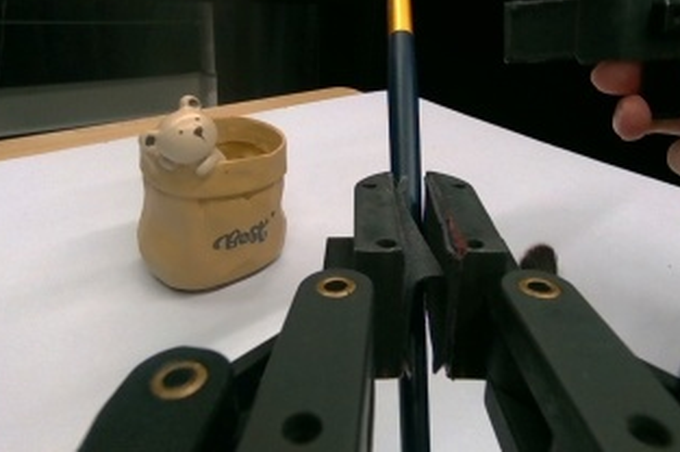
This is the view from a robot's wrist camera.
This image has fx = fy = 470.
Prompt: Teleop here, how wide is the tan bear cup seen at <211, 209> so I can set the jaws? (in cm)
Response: 7.2 cm

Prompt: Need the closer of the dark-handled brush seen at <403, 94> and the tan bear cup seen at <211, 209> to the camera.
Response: the dark-handled brush

